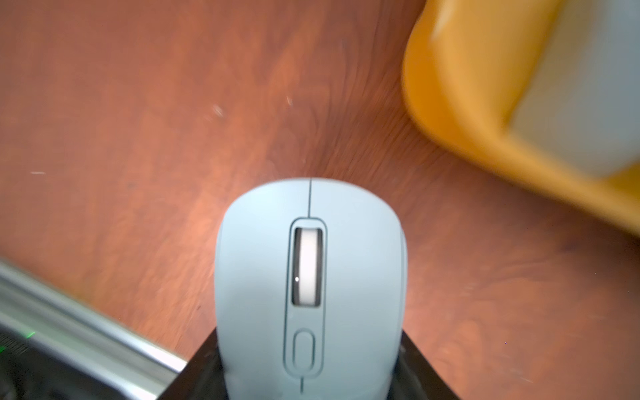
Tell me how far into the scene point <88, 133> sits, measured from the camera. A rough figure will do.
around 144 mm
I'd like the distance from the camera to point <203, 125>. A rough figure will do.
around 142 mm
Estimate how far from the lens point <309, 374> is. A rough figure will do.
around 61 mm
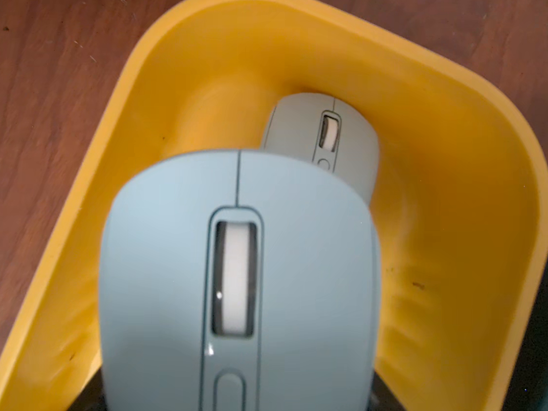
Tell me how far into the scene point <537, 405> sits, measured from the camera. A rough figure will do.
around 131 mm
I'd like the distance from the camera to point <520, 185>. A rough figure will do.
around 132 mm
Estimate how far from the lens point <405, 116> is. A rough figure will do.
around 151 mm
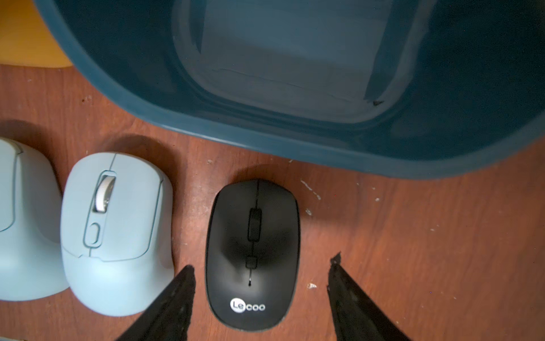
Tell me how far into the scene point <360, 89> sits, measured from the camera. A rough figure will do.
around 112 mm
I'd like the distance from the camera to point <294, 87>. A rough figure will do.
around 113 mm
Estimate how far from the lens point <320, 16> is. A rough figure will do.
around 106 mm
